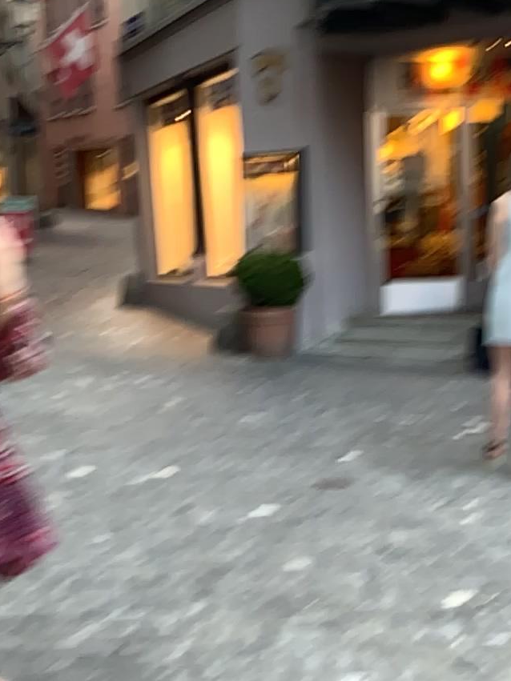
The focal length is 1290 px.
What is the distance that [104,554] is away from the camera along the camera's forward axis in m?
4.85

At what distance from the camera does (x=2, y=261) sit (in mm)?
2543

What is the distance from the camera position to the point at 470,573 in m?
4.58

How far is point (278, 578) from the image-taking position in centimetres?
455

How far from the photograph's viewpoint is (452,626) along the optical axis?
4.01 meters
